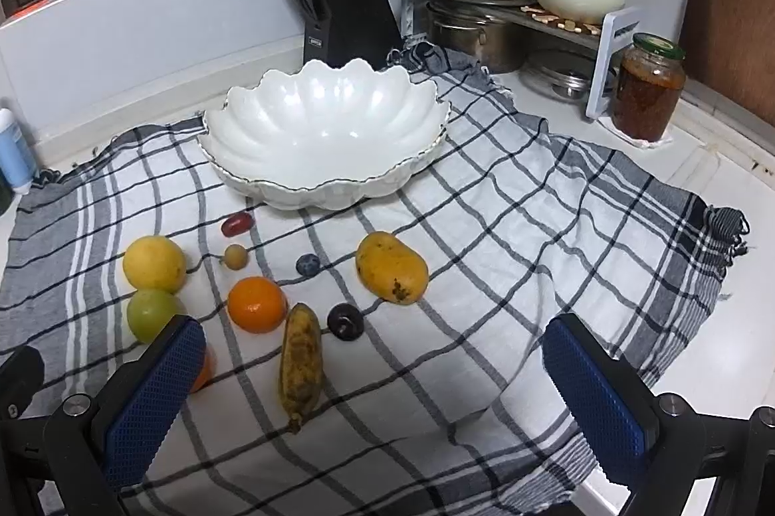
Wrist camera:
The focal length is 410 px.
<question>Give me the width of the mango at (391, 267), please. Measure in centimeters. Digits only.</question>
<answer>4.7</answer>
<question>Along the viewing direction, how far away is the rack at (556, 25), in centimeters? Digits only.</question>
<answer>52.0</answer>
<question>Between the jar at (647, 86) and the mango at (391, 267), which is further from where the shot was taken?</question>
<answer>jar</answer>
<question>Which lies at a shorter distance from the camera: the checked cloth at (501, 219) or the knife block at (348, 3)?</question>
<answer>checked cloth</answer>
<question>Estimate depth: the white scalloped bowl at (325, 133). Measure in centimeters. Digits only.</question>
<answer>53.3</answer>
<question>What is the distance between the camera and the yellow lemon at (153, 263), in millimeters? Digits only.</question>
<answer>308</answer>
